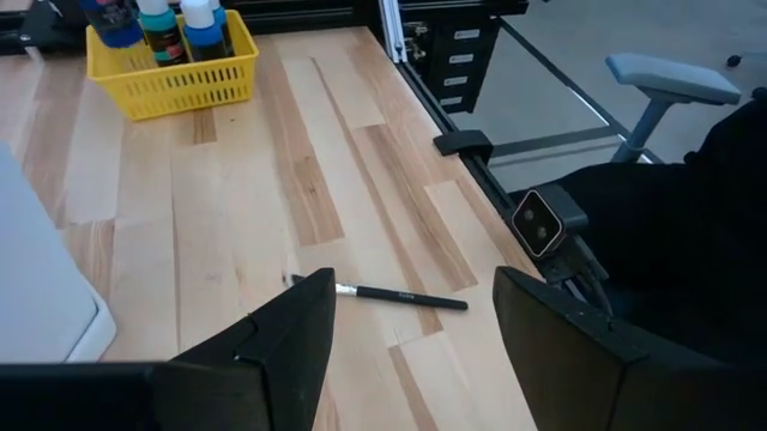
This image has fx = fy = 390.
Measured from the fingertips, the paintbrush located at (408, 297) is 19 centimeters away.
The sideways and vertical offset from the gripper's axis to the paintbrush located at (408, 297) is 1 centimeter to the right and 10 centimeters down.
